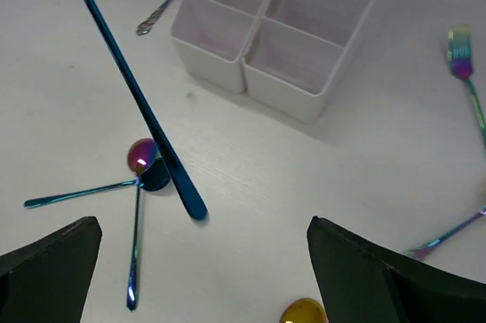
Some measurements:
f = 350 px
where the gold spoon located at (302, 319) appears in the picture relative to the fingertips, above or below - Below.
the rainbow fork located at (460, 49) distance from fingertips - 41.6 cm.
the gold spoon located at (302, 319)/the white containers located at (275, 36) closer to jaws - The gold spoon.
